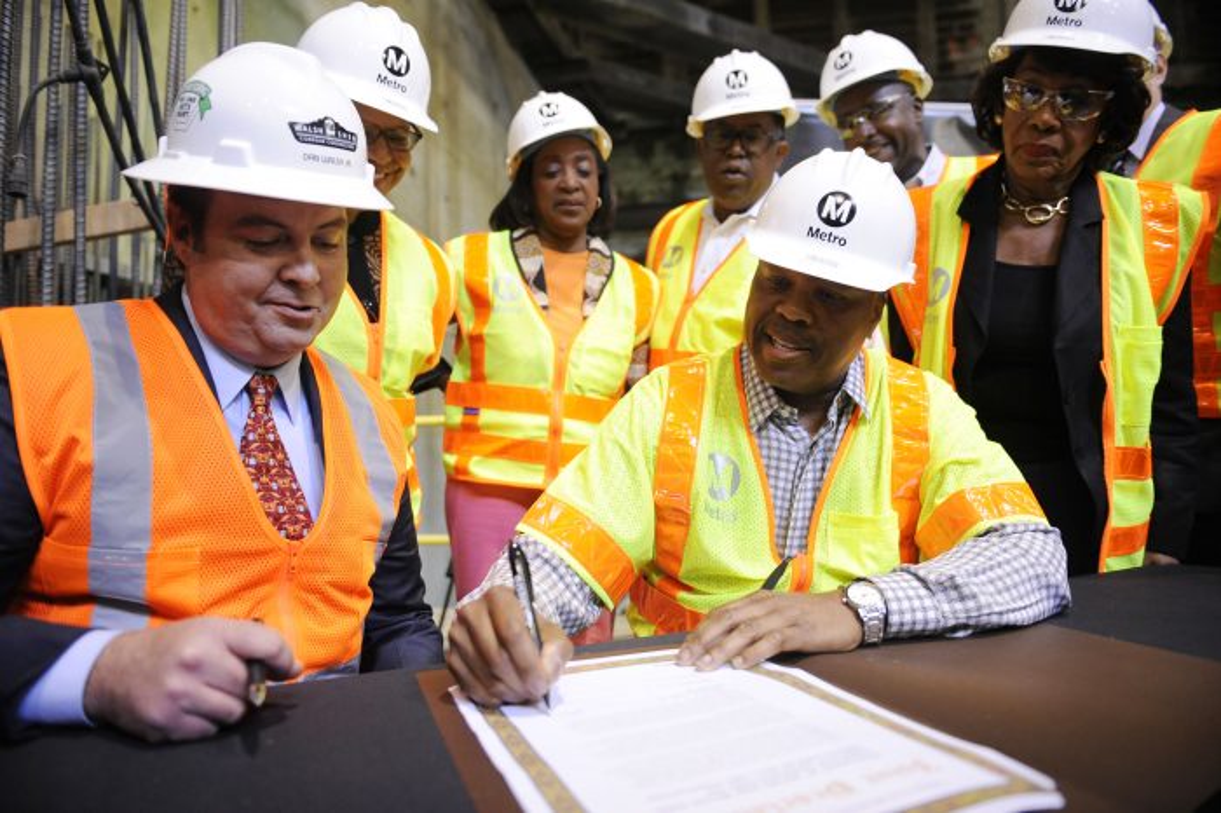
So how far away from us is the eyeglasses at (1057, 100) in this picture?
[A] 3.6 m [B] 1.7 m [C] 0.8 m
[B] 1.7 m
In the real world, how wide is the white hard hat at (267, 133)?
[A] 0.1 m [B] 0.2 m
[B] 0.2 m
Which is nearer to us in this shot, the checkered shirt or the woman wearing hard hat at (539, 328)?
[A] the checkered shirt [B] the woman wearing hard hat
[A] the checkered shirt
hey which is further back, the shirt cuff at (65, 684) or the white hard hat at (267, 133)
[A] the shirt cuff [B] the white hard hat
[B] the white hard hat
I'm wondering how far the shirt cuff at (65, 684) is from the woman wearing hard hat at (539, 328).
[A] 0.6 m [B] 2.7 m [C] 1.3 m [D] 5.5 m
[C] 1.3 m
Estimate the real-world distance between the checkered shirt at (907, 590) and the white hard hat at (267, 133).
[A] 0.5 m [B] 0.3 m [C] 0.2 m [D] 0.8 m
[D] 0.8 m
